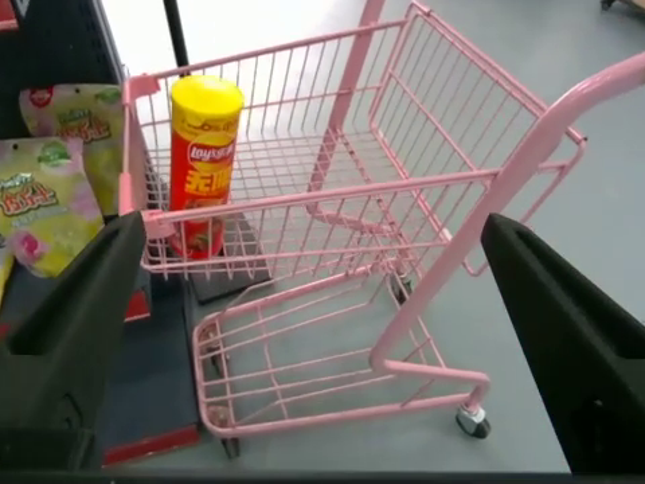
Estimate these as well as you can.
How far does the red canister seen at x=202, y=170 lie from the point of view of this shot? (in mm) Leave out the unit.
429
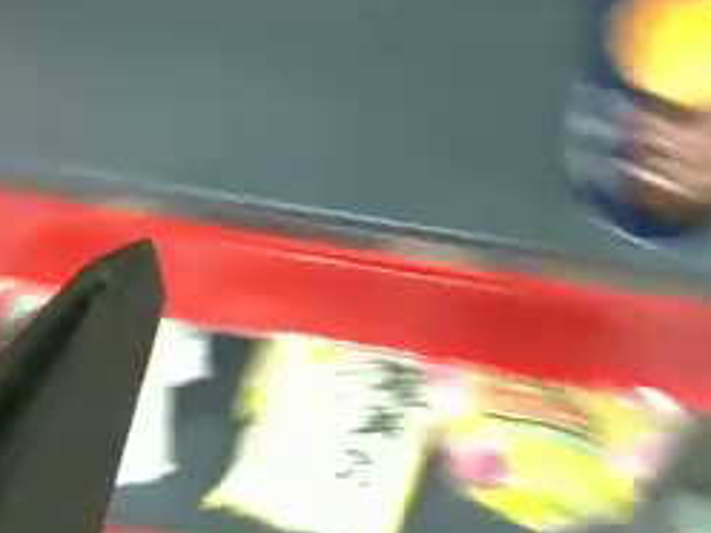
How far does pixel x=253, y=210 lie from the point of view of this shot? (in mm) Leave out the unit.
307
